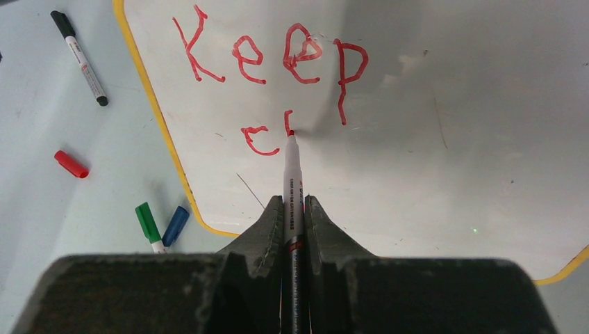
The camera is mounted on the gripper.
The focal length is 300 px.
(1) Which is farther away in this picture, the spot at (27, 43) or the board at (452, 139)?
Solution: spot at (27, 43)
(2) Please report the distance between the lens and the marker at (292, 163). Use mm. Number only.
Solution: 154
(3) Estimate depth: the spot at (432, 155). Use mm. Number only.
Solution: 176
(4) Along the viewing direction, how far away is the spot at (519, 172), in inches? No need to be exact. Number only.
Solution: 7
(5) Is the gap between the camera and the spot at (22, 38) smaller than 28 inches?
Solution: yes
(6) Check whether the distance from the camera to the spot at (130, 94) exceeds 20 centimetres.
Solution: yes
